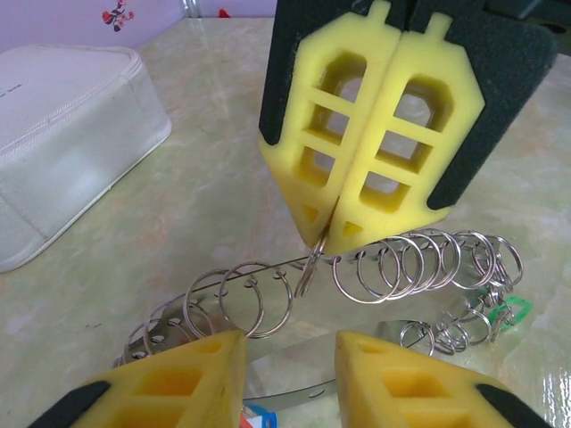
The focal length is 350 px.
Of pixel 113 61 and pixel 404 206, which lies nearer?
pixel 404 206

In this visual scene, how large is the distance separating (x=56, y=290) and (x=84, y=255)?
3.6 centimetres

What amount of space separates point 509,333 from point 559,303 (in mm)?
40

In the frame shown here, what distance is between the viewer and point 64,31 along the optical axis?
0.56m

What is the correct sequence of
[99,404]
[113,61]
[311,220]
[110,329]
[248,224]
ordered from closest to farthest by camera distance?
1. [99,404]
2. [311,220]
3. [110,329]
4. [248,224]
5. [113,61]

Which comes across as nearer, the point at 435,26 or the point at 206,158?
the point at 435,26

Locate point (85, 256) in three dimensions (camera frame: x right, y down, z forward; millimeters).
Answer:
(-176, 38, 306)

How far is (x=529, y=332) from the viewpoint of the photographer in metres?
0.21

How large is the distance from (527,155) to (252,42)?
46.2 cm

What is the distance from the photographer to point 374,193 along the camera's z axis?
9.2 centimetres

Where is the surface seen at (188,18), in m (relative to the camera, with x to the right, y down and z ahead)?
(-0.208, -0.420, 0.747)

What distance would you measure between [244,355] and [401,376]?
0.04m

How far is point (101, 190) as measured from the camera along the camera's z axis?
35.4 cm

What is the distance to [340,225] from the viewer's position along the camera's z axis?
9.4 centimetres

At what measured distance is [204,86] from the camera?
0.50 metres

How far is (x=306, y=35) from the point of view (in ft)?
0.24

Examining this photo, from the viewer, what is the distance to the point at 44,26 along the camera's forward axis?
0.54 meters
